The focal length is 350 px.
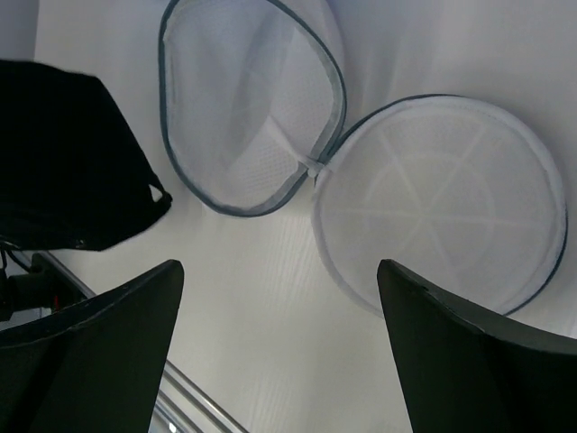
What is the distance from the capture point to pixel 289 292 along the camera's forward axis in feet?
1.09

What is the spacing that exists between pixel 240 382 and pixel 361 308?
0.18m

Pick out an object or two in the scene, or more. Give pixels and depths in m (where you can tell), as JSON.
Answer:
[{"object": "white mesh laundry bag", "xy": [247, 105]}, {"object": "bra", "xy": [63, 162], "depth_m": 0.322}]

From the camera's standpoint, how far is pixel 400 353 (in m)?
0.12

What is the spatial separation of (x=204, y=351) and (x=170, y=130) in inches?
10.17

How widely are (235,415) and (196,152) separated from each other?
0.923 ft

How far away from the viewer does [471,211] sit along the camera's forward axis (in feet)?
0.78

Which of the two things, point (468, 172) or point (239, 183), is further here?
point (239, 183)

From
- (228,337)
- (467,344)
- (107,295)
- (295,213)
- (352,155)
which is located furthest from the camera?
(228,337)

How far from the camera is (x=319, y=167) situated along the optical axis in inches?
10.68

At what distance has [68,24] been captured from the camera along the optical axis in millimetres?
609

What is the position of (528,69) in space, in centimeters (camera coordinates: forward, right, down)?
(21.8, 15.0, -9.4)

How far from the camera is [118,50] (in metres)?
0.51

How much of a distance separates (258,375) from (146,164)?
0.24 metres

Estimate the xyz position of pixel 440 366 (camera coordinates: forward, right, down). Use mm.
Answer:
(91, 40, 38)

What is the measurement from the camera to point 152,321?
0.377 feet

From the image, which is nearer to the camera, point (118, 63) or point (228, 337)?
point (228, 337)

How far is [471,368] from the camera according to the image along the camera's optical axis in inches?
2.99
